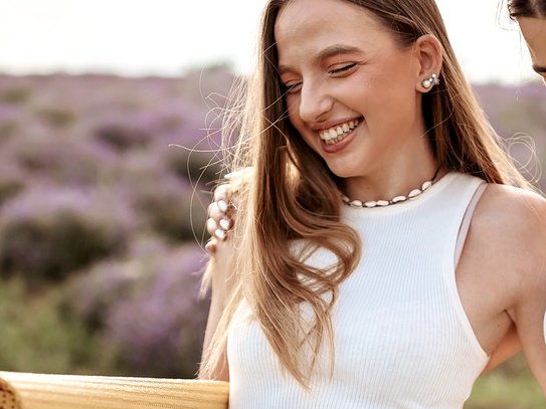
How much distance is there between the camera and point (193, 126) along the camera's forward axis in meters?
12.0

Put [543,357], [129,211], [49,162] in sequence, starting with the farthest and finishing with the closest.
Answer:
[49,162] → [129,211] → [543,357]

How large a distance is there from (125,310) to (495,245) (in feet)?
15.3

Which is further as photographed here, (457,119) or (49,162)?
(49,162)

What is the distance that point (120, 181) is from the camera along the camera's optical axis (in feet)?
31.4

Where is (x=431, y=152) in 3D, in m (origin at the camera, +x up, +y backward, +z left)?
(0.13, -2.27, -0.39)

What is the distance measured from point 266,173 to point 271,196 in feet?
0.19

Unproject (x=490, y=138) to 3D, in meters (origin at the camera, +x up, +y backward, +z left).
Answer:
(0.17, -2.30, -0.55)

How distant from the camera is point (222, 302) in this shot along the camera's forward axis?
94.3 inches

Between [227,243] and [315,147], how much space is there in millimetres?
412

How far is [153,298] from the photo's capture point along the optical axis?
636cm

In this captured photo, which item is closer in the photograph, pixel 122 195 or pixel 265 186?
pixel 265 186

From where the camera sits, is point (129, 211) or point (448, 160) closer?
point (448, 160)

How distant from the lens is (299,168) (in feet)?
7.50

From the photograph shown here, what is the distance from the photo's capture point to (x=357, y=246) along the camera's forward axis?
2.09m

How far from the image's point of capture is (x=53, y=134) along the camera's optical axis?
452 inches

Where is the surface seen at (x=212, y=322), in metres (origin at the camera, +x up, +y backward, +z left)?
(-0.30, -2.40, 0.15)

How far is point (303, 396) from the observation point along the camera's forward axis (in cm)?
196

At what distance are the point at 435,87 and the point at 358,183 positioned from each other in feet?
1.04

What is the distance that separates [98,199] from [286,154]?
668cm

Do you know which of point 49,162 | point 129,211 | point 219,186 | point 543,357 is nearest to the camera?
point 543,357

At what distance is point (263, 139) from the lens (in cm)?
228

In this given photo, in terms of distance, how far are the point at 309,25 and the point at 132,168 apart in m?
7.85
